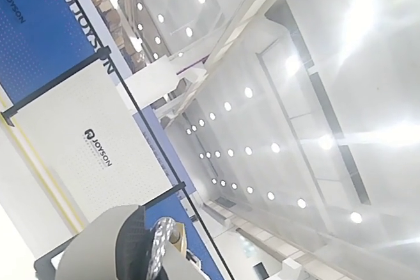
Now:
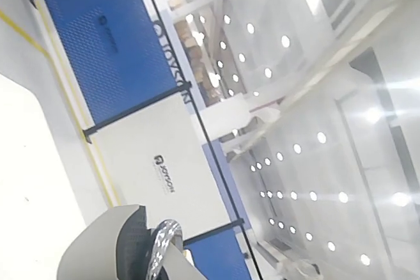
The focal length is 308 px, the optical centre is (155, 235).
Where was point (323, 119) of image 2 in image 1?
[247, 74]
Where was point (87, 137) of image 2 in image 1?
[8, 119]
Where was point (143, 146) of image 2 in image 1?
[71, 121]
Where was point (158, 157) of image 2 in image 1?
[88, 131]
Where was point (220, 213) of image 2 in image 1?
[161, 180]
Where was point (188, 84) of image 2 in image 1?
[107, 50]
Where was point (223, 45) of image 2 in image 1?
[140, 6]
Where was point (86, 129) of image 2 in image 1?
[4, 111]
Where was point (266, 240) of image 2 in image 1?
[211, 200]
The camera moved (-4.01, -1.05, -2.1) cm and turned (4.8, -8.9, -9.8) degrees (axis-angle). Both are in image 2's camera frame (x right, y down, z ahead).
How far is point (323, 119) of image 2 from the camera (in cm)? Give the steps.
Same point in image 1: (247, 74)
Lens distortion: small
Corrected for the turn = (247, 74) rotated by (-4.8, 8.9, 9.8) degrees = (323, 118)
Disparity in y = 118 − 119 = -1 px, too small to triangulate
Depth by eye ≈ 510.3 cm
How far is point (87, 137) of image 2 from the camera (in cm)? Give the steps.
Same point in image 1: (8, 119)
Lens distortion: small
Corrected for the turn = (8, 119) rotated by (-4.8, 8.9, 9.8) degrees = (84, 135)
Disparity in x = 84 − 87 = -3 px, too small to triangulate
Depth by eye ≈ 313.3 cm
